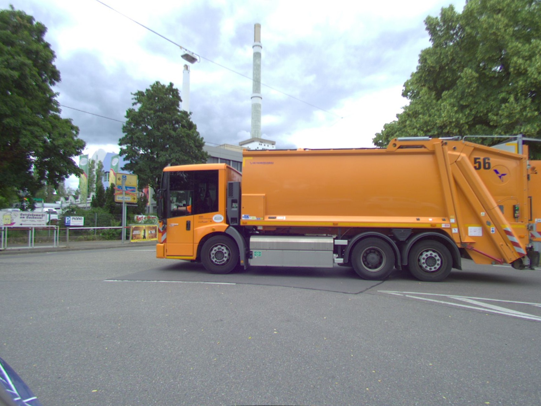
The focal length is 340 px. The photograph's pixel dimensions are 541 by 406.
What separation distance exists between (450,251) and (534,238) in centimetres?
176

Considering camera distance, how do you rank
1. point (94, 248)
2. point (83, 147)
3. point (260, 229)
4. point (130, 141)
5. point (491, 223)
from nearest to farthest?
point (491, 223)
point (260, 229)
point (94, 248)
point (83, 147)
point (130, 141)

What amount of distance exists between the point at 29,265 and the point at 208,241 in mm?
5480

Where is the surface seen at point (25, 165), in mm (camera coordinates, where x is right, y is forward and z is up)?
(-15183, 20863, 2277)

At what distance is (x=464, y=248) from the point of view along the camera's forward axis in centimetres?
775

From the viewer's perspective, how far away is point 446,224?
25.7 ft

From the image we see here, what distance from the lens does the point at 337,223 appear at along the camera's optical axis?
26.9ft

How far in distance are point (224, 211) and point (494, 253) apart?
6.44m

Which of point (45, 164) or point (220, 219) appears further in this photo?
point (45, 164)

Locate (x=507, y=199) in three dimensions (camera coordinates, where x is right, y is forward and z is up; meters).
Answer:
(5.37, 7.67, 0.08)

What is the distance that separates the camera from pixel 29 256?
42.0 feet

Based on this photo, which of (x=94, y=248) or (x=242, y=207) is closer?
(x=242, y=207)

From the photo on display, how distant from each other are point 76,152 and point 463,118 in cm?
2006

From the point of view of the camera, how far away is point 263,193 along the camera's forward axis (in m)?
10.5

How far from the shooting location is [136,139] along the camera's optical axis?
23.1 metres

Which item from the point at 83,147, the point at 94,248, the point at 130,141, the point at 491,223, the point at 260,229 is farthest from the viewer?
the point at 130,141

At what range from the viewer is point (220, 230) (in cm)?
866

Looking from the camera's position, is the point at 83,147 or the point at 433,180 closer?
the point at 433,180

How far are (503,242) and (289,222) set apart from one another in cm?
494

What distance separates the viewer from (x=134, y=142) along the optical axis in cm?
2454

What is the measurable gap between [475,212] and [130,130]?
2247cm

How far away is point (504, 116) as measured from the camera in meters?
13.5

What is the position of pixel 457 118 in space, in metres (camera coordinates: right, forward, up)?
(8.29, 14.92, 3.61)
